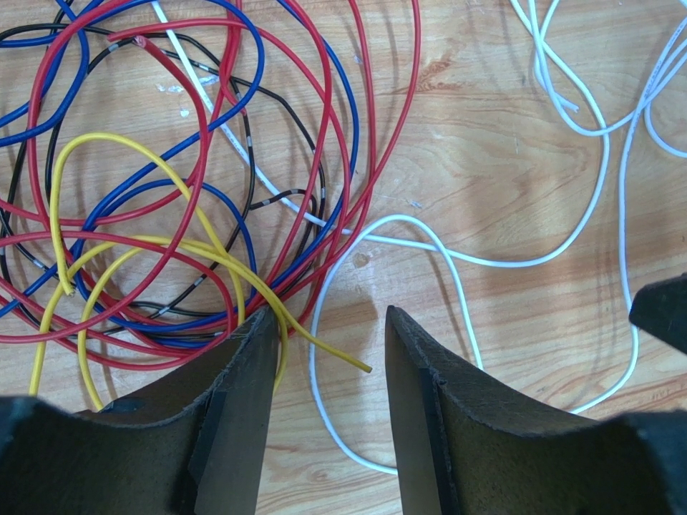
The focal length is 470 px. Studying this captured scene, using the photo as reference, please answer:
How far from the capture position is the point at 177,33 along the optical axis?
0.14 meters

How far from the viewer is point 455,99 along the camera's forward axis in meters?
0.17

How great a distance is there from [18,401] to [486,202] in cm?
16.1

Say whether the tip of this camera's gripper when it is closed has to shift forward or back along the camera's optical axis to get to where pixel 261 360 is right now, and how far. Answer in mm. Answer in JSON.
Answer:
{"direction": "back", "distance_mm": 41}

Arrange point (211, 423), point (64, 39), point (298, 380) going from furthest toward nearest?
point (298, 380) → point (64, 39) → point (211, 423)

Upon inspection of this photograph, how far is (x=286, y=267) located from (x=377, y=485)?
85mm

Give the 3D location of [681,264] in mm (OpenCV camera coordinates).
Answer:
(141, 3, 195)

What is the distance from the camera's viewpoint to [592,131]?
181 mm

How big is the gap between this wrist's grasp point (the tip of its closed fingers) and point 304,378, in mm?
24

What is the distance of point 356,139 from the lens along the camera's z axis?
6.12 inches

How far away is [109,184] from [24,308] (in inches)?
1.74

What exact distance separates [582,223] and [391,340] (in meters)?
0.10

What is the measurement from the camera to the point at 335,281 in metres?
0.16

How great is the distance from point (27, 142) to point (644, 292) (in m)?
0.18

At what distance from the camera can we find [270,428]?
0.15m

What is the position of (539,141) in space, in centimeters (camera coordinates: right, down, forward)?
(7.3, -4.3, 17.5)

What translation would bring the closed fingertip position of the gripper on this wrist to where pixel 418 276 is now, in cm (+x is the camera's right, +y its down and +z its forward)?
(3.1, -1.4, 1.7)

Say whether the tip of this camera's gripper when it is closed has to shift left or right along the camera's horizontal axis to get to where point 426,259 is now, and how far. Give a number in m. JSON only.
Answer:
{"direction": "right", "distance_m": 0.034}

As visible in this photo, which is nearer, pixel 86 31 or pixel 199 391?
pixel 199 391

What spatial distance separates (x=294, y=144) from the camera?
15.2 centimetres

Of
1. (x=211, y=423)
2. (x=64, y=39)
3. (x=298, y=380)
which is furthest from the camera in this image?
(x=298, y=380)

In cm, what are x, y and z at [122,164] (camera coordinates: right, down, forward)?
(-6.7, -2.8, 13.9)

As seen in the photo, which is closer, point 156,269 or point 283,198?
point 156,269

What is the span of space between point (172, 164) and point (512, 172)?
11.9 cm

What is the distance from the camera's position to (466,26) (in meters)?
0.17

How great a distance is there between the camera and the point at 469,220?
170mm

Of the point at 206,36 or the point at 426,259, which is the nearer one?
the point at 206,36
